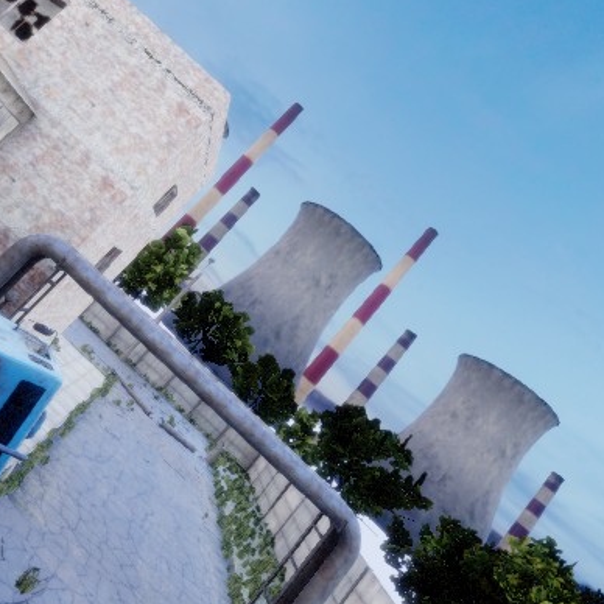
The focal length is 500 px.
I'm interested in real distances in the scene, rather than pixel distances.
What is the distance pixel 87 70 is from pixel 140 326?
8752 millimetres

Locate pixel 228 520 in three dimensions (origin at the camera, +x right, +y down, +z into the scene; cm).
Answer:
(-383, 1040, 2565)

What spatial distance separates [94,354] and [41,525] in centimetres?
2069

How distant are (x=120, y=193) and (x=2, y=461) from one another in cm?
816

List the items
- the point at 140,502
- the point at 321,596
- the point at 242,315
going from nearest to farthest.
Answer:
the point at 321,596 → the point at 140,502 → the point at 242,315

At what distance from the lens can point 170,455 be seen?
27304mm

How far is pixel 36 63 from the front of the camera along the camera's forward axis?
14.3 meters

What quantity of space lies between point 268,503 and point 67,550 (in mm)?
21919

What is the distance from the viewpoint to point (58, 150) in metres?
14.5

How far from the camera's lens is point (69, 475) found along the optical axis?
15816mm

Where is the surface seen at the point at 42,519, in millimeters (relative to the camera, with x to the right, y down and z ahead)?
(-6674, 5452, 12783)

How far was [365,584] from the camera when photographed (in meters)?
21.3

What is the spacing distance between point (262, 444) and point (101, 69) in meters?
12.6

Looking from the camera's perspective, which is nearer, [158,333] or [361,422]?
[158,333]

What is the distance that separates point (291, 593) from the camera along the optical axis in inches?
587

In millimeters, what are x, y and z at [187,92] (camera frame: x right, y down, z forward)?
(-3835, -6992, 15432)

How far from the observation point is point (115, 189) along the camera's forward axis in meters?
14.9

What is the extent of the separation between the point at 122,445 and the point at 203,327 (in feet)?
78.0

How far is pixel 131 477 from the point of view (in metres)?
20.1

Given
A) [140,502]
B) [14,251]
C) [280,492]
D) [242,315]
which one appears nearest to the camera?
[14,251]

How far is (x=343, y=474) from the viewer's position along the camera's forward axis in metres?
34.1

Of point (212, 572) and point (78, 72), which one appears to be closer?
point (78, 72)

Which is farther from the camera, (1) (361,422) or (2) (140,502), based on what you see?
(1) (361,422)
